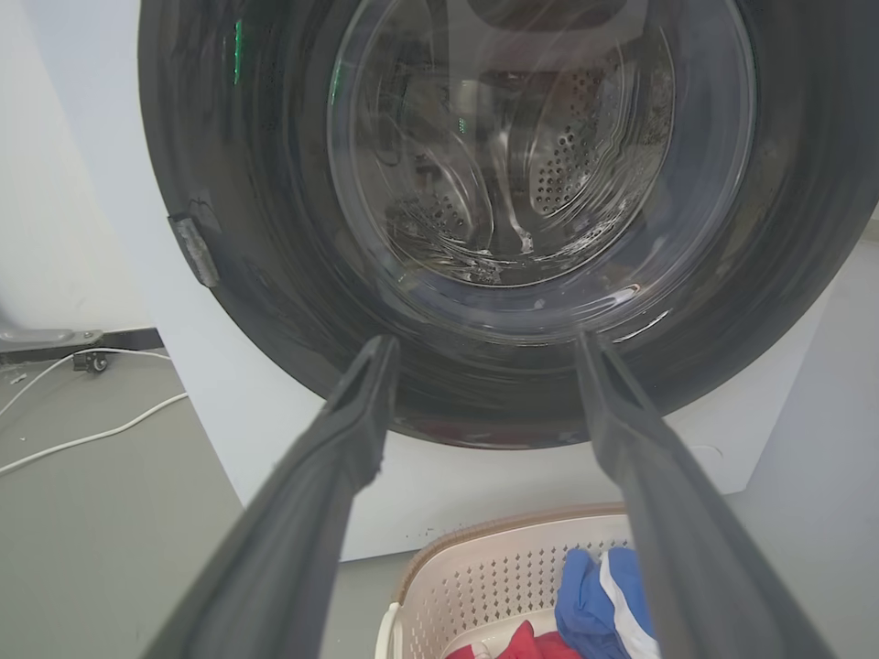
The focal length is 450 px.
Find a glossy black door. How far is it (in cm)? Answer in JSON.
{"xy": [226, 182], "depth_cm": 27.0}
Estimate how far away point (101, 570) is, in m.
0.55
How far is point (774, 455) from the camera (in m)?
0.69
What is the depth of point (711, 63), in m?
0.32
